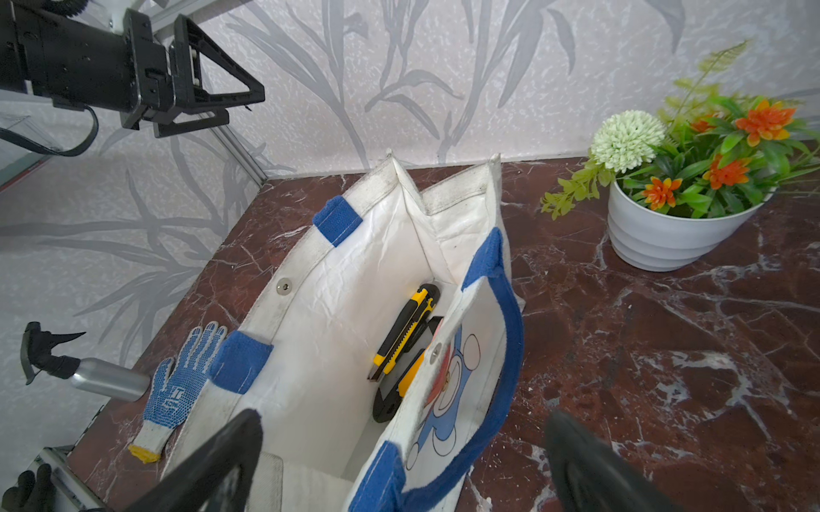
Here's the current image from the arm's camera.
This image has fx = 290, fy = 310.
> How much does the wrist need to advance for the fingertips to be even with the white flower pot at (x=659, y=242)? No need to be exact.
roughly 0.23 meters
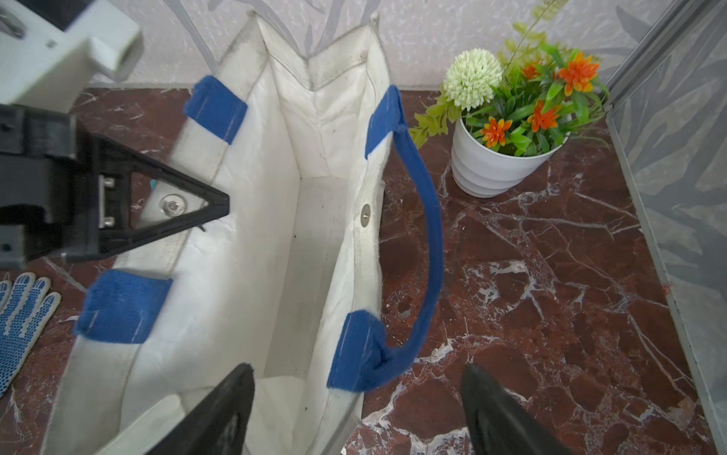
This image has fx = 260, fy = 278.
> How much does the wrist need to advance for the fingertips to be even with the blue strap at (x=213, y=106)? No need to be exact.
roughly 0.15 meters
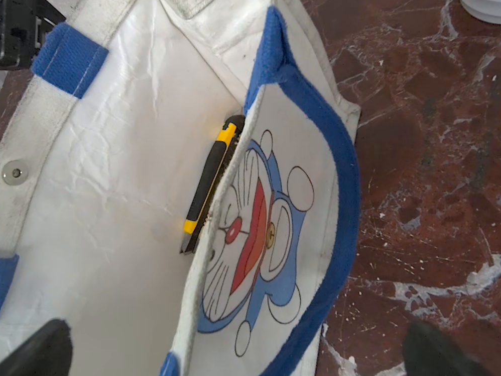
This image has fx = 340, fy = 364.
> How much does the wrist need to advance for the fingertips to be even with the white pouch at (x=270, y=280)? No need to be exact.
roughly 0.14 meters
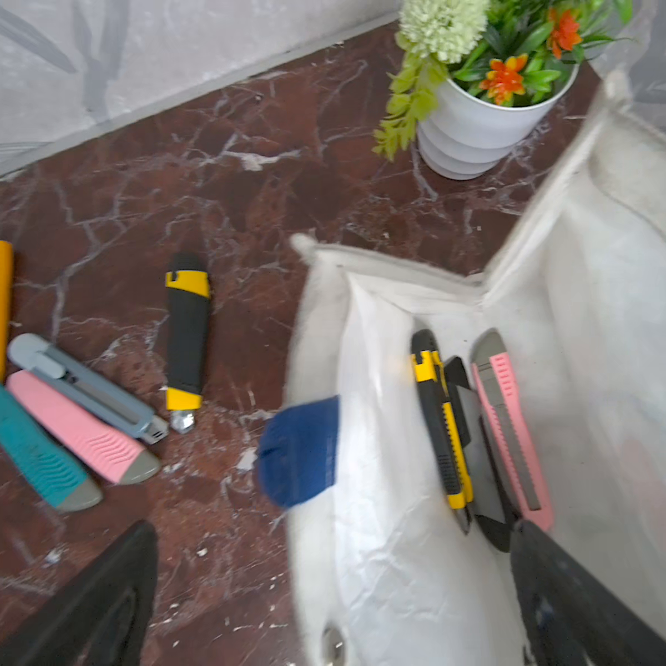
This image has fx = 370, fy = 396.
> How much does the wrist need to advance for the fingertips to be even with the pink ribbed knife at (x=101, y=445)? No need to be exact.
roughly 0.18 meters
